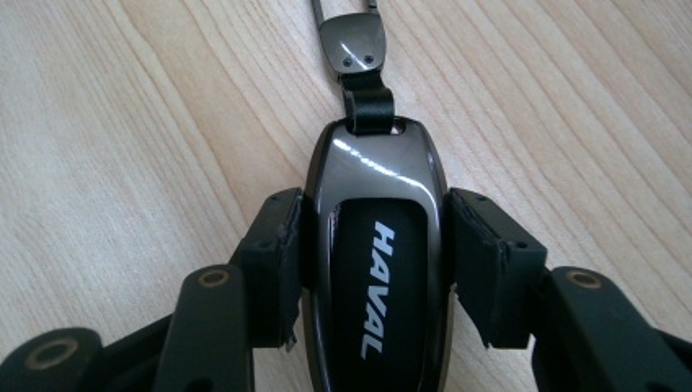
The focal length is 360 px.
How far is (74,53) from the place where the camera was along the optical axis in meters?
0.12

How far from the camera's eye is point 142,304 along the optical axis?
10.9 centimetres

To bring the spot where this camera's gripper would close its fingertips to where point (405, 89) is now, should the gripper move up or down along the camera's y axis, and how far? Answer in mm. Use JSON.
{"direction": "up", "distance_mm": 44}

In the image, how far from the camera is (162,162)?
0.12m

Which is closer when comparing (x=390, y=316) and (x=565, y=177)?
(x=390, y=316)

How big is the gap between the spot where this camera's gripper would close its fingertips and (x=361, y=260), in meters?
0.03

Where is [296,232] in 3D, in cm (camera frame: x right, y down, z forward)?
(-1.1, 0.8, 8.3)

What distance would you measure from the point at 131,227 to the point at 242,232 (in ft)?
0.12

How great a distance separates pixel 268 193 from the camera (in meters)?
0.11

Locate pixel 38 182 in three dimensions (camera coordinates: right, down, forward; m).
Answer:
(-0.100, -0.005, 0.115)

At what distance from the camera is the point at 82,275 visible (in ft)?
0.36

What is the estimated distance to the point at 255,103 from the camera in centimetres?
11.7

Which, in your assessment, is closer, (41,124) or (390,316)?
(390,316)

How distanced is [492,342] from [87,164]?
0.13 meters

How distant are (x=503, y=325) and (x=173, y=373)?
0.198 ft

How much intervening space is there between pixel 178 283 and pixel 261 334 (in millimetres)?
51

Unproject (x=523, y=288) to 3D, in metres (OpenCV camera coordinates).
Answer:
(0.035, 0.018, 0.069)

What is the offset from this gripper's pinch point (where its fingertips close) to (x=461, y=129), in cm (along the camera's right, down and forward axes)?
(2.9, -3.0, 0.3)

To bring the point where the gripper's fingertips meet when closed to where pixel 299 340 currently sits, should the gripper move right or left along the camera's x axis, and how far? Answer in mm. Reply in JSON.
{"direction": "left", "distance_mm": 22}

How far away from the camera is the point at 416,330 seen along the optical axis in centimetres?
8.3

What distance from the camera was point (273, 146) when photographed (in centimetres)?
11.5

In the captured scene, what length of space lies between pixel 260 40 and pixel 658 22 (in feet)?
0.44

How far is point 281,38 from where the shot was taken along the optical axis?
0.396 feet

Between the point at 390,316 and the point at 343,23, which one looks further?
the point at 343,23
